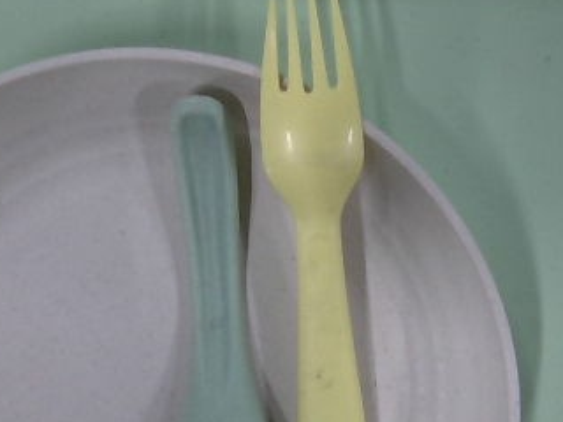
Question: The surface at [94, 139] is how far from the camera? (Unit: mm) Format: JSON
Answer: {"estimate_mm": 229}

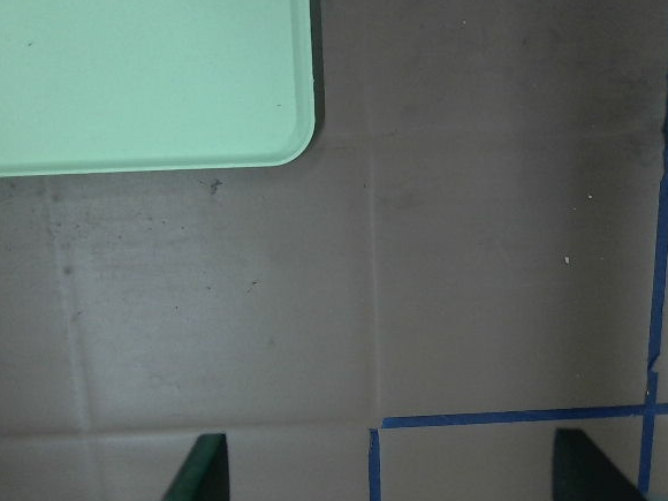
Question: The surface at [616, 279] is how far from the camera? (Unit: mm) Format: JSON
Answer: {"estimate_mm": 434}

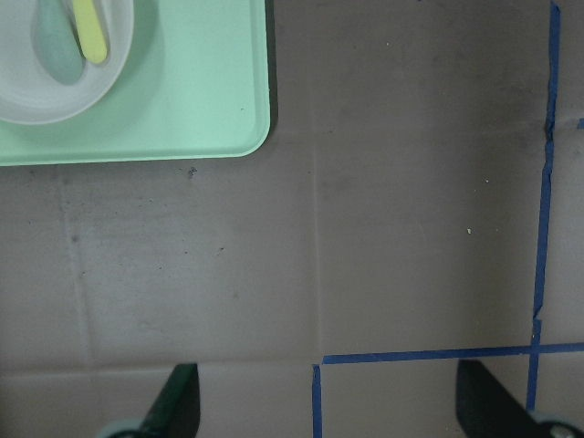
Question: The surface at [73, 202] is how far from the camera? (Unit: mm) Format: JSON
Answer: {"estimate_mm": 422}

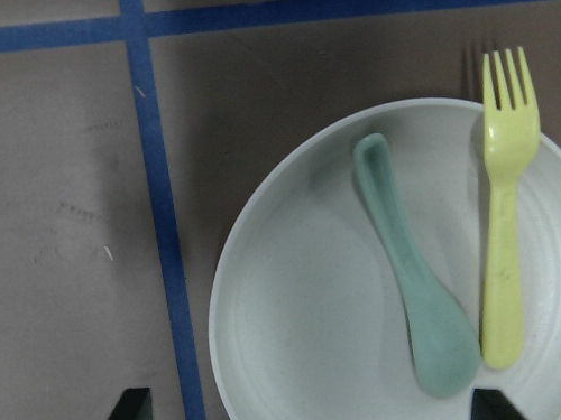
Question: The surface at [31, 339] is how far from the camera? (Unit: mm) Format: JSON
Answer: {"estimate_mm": 249}

